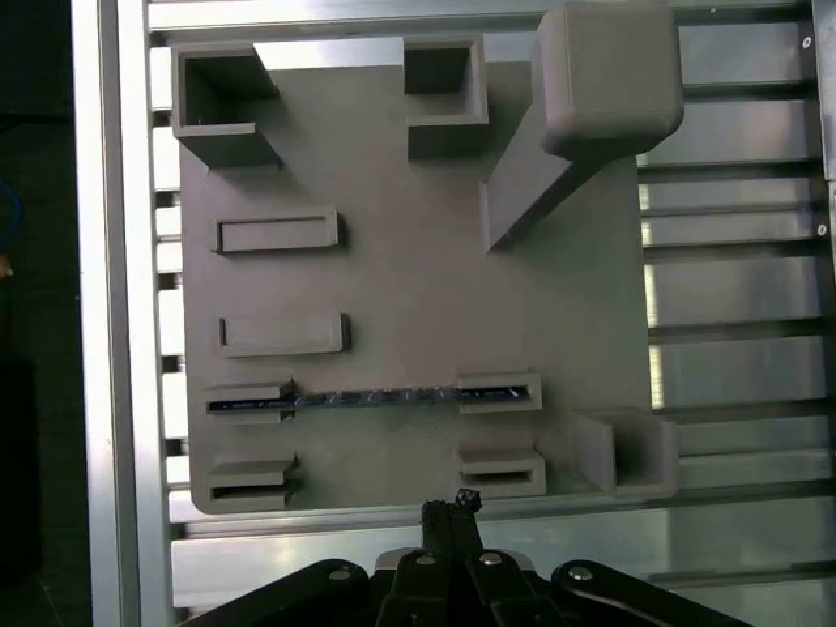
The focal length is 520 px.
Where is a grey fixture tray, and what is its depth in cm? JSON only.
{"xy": [341, 273], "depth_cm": 24.3}
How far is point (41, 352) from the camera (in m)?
1.068
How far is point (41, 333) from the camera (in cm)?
106.9
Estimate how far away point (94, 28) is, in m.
0.250
